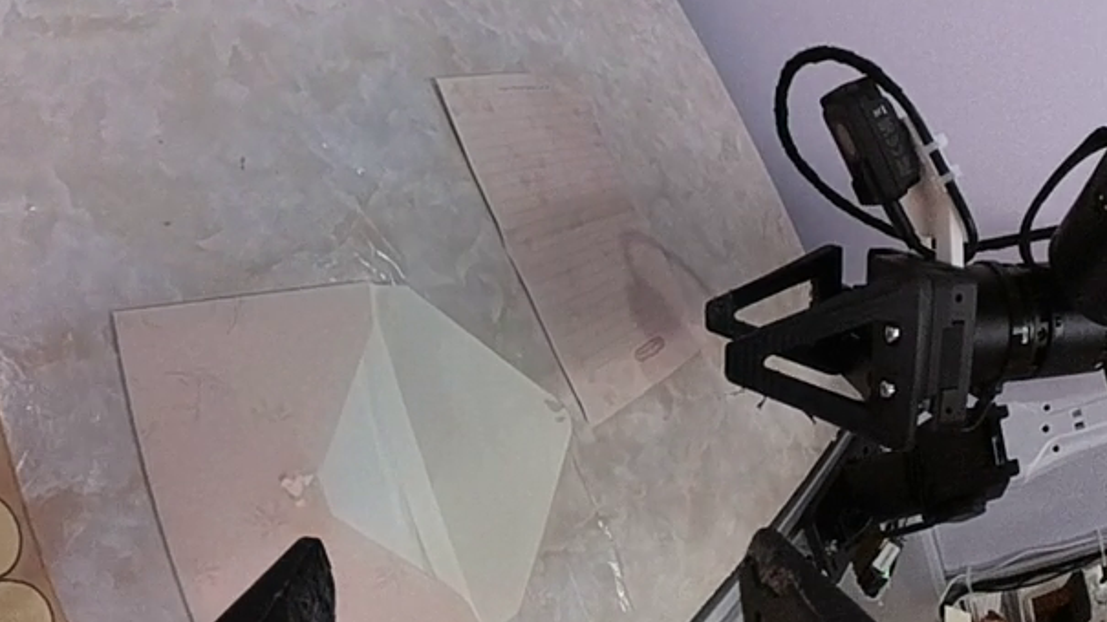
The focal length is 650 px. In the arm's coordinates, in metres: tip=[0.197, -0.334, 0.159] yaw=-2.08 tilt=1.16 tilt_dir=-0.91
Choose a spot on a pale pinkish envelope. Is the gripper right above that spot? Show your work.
Pale pinkish envelope: pixel (290, 410)
Where the gripper would land: (248, 571)
Gap right in the picture ≈ 0.009 m
Gap up in the picture ≈ 0.064 m
Picture right, in the arm's axes = (cos(yaw), sin(yaw)) = (cos(-2.08), sin(-2.08)) = (-0.487, -0.873)
Picture up, in the arm's axes = (-sin(yaw), cos(yaw)) = (0.873, -0.487)
Move = gap right · picture right + gap up · picture up = 0.009 · (-0.487, -0.873) + 0.064 · (0.873, -0.487) = (0.051, -0.039) m
New position = tip + move = (0.197, -0.334) + (0.051, -0.039) = (0.248, -0.373) m
Length of the move = √(0.051² + (-0.039)²) = 0.064 m
Lined up (within 0.02 m)? 0.064 ≥ 0.02, so no
